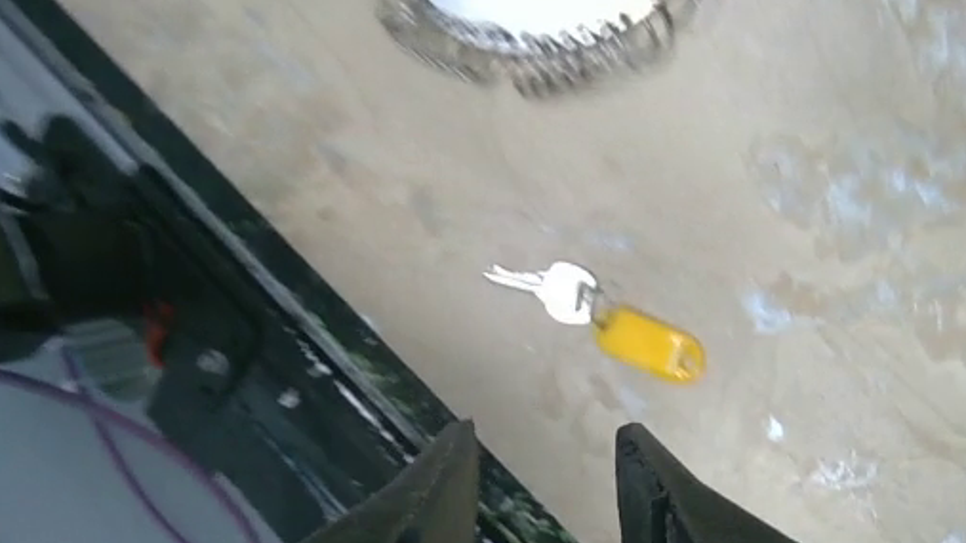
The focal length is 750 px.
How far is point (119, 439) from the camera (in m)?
0.497
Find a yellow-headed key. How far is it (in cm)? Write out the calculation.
Location: (631, 336)
Endpoints: (595, 321), (704, 368)
Size in the image = sqrt((704 - 595)^2 + (368 - 321)^2) = 119 px
Physical size ≈ 5.0 cm
Distance = focal length * physical size / size in the image = 750 * 5.0 / 119 = 31.5 cm
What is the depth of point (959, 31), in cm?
24.5
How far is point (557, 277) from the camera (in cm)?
33.2
